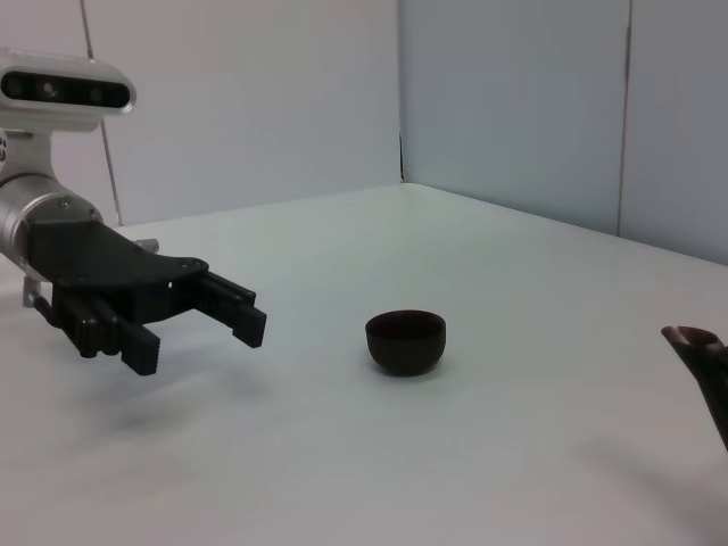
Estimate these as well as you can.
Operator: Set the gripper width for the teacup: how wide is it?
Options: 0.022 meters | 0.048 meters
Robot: 0.048 meters
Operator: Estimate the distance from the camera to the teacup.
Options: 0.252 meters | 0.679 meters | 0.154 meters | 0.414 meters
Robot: 0.414 meters
